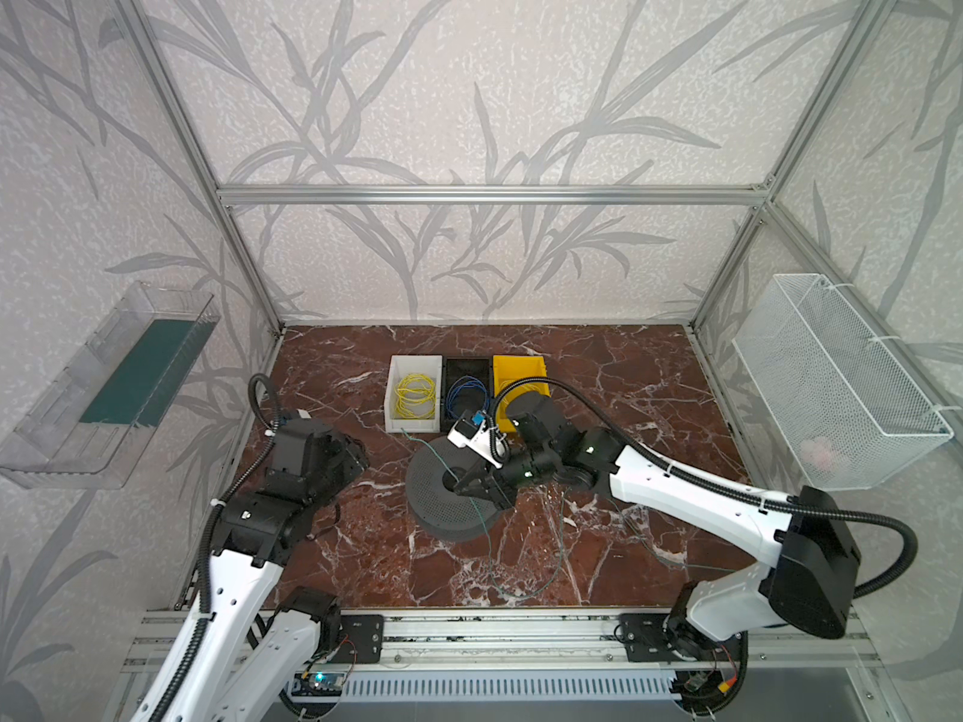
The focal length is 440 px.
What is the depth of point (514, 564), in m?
0.835
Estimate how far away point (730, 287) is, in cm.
114.6
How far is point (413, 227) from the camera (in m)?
1.054
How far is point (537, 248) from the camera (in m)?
1.105
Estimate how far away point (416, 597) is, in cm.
80.1
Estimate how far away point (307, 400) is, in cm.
107.8
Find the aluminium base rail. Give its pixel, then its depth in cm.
(413, 640), 76.5 cm
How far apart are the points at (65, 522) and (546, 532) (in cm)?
77.6
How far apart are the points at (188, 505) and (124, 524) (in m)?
0.164
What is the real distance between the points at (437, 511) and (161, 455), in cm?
52.5
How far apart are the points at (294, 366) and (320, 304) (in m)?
0.193
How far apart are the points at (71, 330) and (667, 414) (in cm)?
113.8
